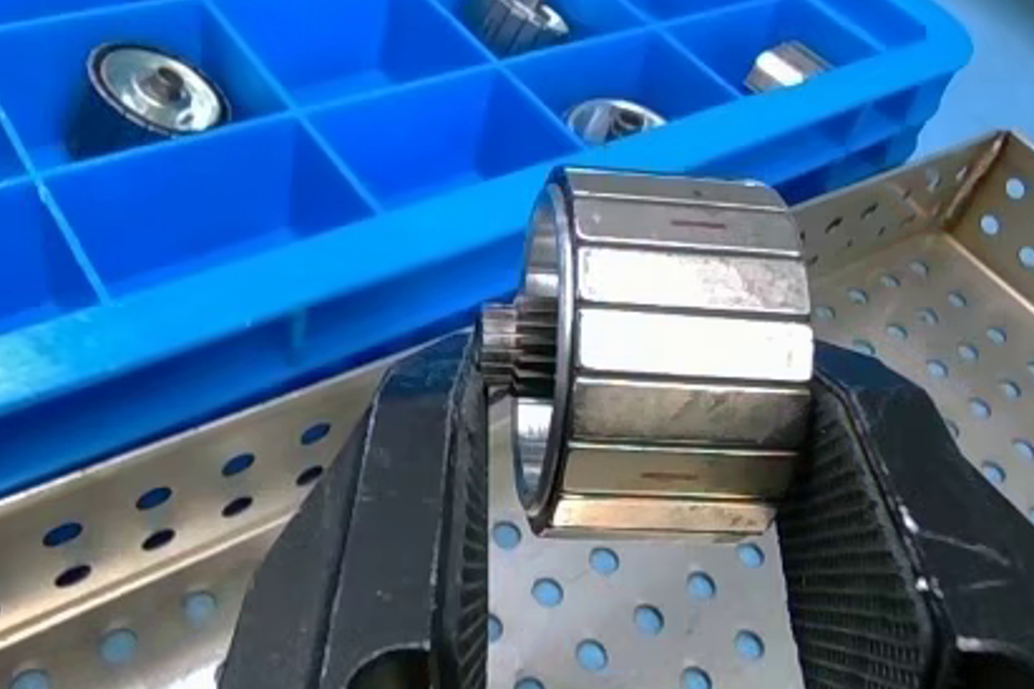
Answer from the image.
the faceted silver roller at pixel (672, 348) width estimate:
0.031 m
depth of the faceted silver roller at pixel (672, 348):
0.086 m
